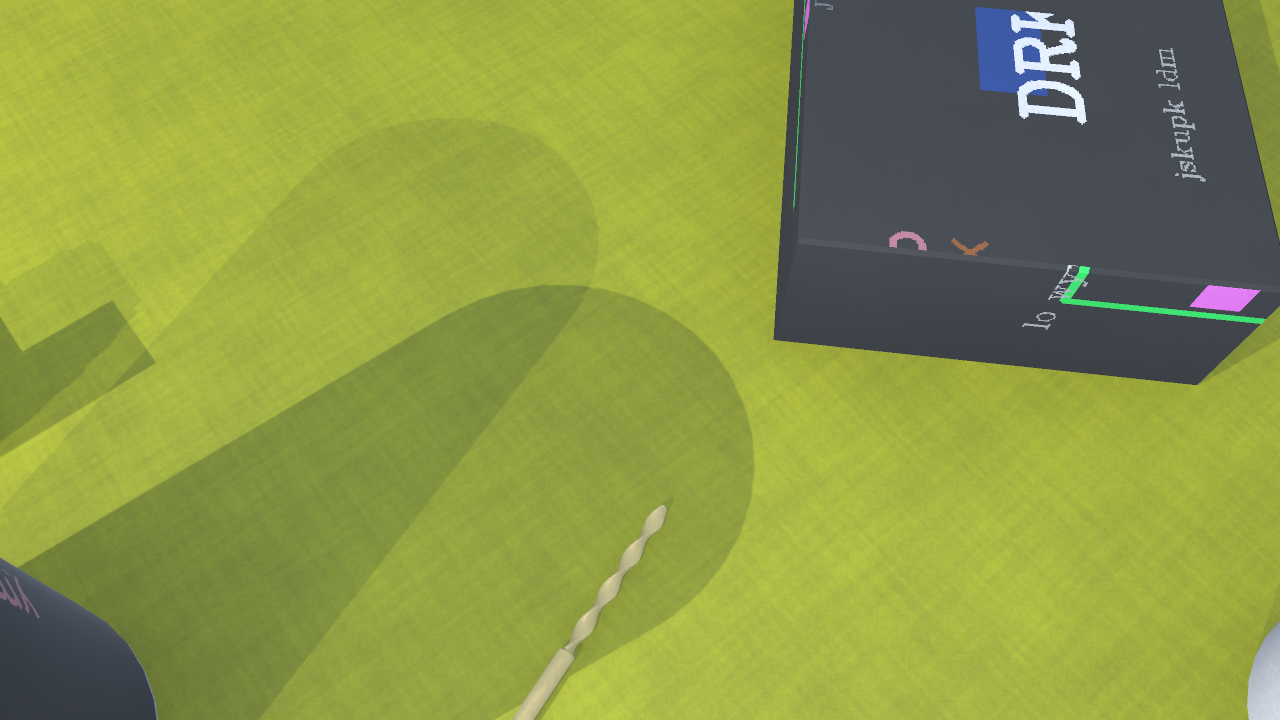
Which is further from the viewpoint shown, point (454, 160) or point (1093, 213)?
point (454, 160)

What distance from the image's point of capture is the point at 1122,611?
0.188 meters

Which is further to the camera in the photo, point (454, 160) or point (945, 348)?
point (454, 160)

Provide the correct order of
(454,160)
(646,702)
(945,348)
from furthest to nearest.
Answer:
1. (454,160)
2. (945,348)
3. (646,702)

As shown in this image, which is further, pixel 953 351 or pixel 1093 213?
pixel 953 351

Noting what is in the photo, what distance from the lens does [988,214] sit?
18.7cm

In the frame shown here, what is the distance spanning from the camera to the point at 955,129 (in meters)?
0.197

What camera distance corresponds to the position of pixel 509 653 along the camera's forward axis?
18.3cm

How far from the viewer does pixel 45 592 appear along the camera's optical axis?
15.5 cm

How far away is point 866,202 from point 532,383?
7.6 cm

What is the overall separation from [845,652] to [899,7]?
0.132m

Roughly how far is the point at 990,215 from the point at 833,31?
0.175ft

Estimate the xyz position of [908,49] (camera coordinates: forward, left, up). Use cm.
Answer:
(20.8, -5.5, 6.3)

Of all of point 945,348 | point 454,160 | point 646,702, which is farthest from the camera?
point 454,160

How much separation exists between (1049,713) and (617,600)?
79 millimetres

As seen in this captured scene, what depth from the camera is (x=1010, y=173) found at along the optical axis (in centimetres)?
19.2

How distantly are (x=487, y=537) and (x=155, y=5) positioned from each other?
0.172m

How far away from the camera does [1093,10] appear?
0.702ft

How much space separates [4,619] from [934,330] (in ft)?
0.537

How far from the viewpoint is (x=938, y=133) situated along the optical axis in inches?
7.75

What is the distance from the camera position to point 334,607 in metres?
0.186

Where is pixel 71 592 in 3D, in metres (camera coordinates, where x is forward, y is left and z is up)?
(0.187, 0.105, -0.043)

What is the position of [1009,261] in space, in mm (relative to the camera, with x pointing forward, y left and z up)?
(183, -66, 18)
